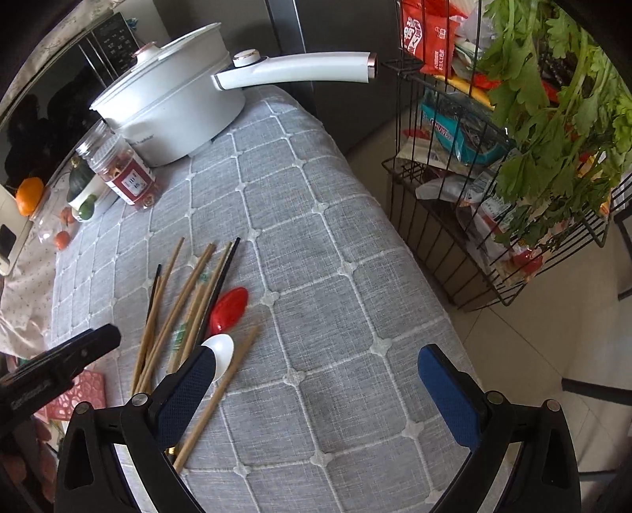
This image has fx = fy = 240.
### In this image, is pixel (153, 324) over 30 centimeters away from the camera? Answer yes or no.
No.

### Along the viewing direction, how far away is pixel (344, 129)?
~54.5 centimeters.

### From where the camera stands, is pixel (328, 480) or pixel (194, 240) closer?
Pixel (328, 480).

### Pixel (400, 324) or pixel (271, 221), farther from camera?
Pixel (271, 221).

